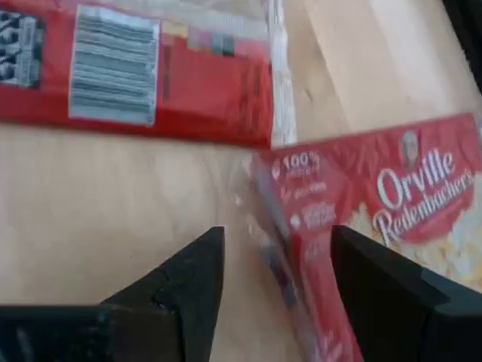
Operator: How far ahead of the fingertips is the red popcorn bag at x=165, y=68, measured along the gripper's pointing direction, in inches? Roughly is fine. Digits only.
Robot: 1
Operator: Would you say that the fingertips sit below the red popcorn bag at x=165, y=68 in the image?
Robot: yes
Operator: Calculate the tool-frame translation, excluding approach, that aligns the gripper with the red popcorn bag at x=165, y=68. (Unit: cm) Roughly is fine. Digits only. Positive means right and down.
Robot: -4, -5
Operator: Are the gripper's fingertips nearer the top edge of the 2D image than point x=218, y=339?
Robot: yes
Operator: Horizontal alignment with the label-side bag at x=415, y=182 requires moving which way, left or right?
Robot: right
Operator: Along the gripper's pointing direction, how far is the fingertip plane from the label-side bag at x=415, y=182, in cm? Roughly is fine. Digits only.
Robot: 4
